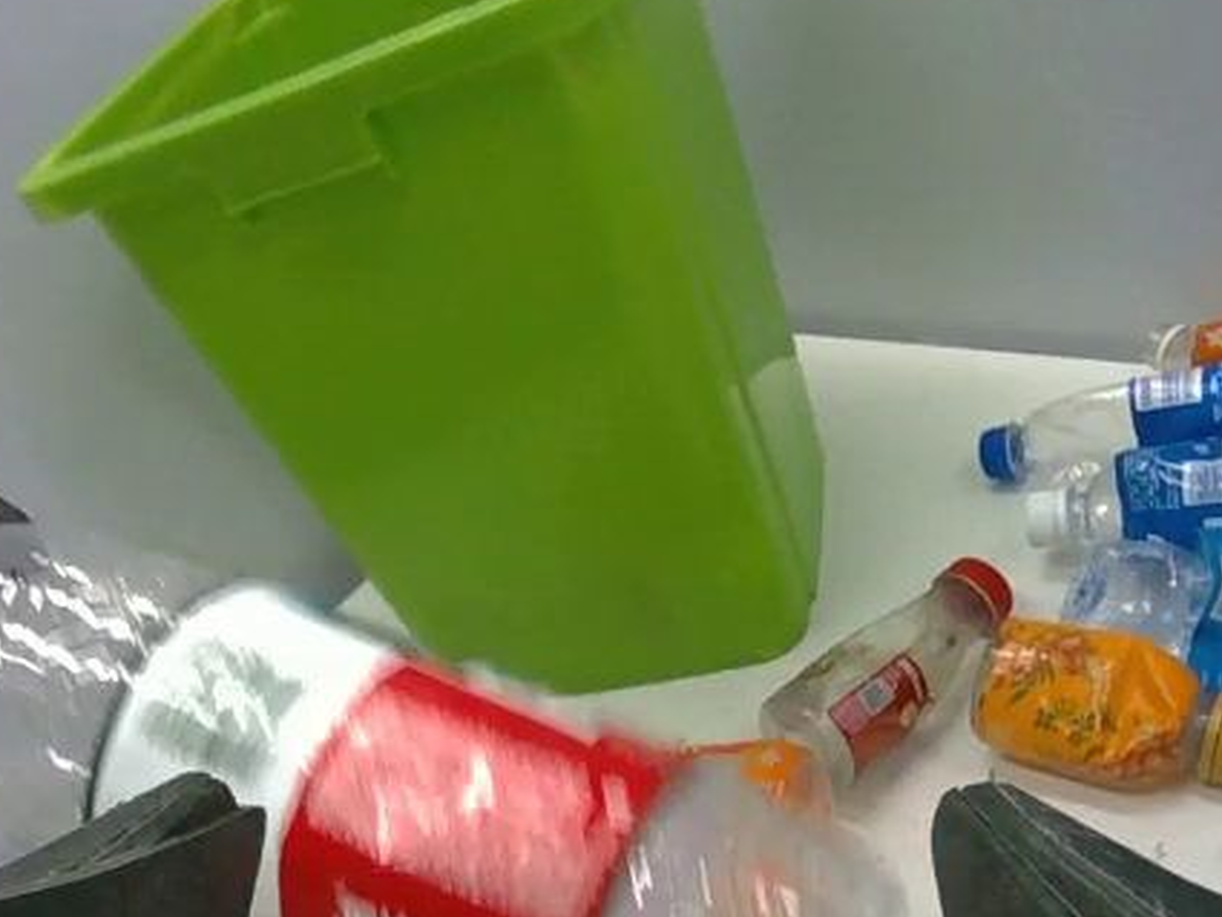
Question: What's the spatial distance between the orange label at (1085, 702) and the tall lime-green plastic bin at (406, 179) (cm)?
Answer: 36.4cm

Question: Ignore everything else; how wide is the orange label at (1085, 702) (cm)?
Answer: 8.7cm

